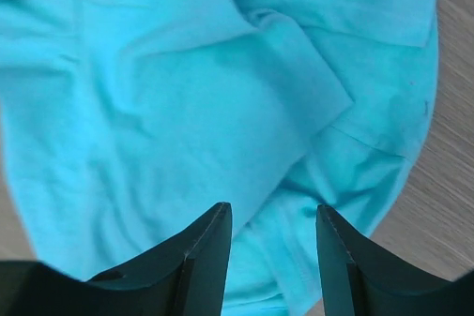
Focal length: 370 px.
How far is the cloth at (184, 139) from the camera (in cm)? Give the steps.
Actual span ≈ 25.8 cm
Opposite edges: (1, 139), (424, 139)
Apparent span = 424 − 1 = 423 px
Depth = focal length × actual span ÷ apparent span = 370 × 25.8 ÷ 423 = 22.6 cm
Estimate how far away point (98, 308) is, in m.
0.047
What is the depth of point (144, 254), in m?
0.092
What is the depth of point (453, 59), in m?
0.235
